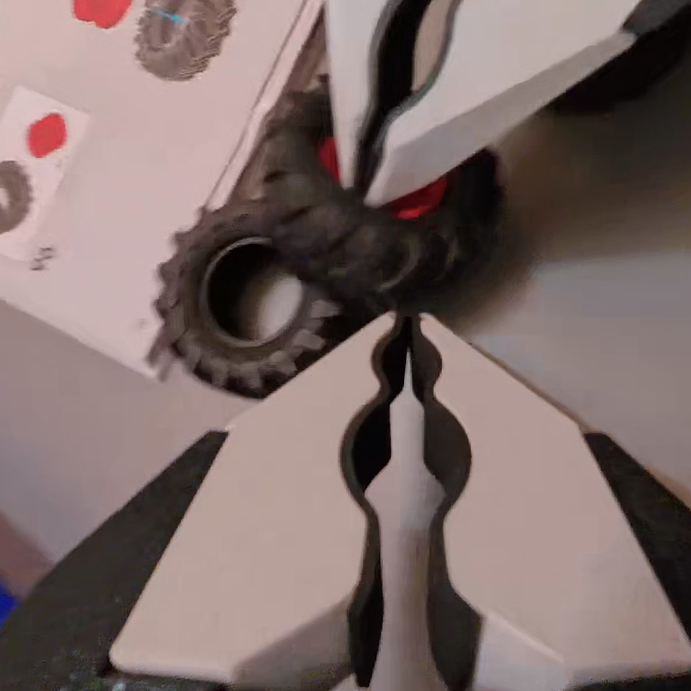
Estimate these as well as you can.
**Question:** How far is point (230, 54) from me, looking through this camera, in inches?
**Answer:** Approximately 8.0 in

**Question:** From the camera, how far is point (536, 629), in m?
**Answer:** Approximately 0.064 m

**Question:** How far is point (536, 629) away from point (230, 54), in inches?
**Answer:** Approximately 7.6 in

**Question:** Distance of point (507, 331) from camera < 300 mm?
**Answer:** Yes

